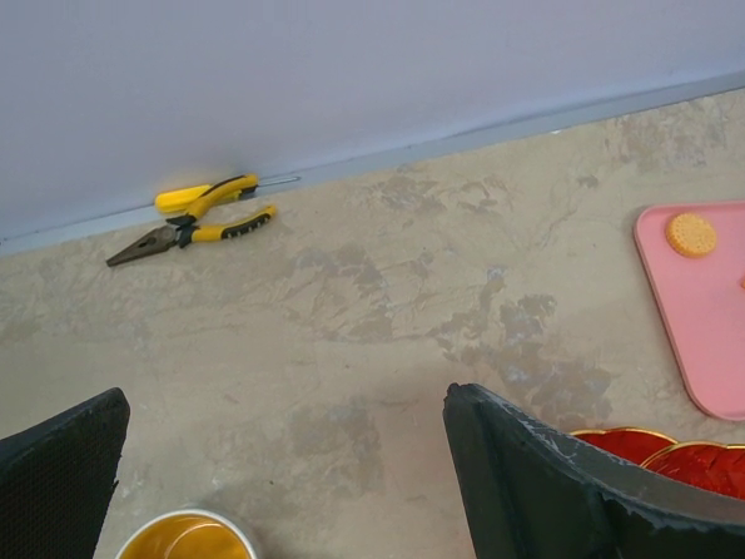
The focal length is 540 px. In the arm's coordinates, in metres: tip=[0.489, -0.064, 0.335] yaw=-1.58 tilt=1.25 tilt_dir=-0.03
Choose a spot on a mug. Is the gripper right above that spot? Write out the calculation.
Mug: at (188, 558)
Where the gripper would land: (288, 495)
Error right in the picture: about -0.074 m
Error up in the picture: about -0.047 m
Picture right, in the arm's axes = (cos(yaw), sin(yaw)) = (cos(-1.58), sin(-1.58)) = (-0.009, -1.000)
Picture up, in the arm's axes = (-sin(yaw), cos(yaw)) = (1.000, -0.009)
Move = error right * picture right + error up * picture up = -0.074 * (-0.009, -1.000) + (-0.047) * (1.000, -0.009) = (-0.046, 0.074) m
Target = tip + move = (0.489, -0.064) + (-0.046, 0.074) = (0.443, 0.010) m
Length of the move = sqrt((-0.046)^2 + 0.074^2) = 0.087 m
Lined up (within 0.02 m)? 0.087 >= 0.02, so no
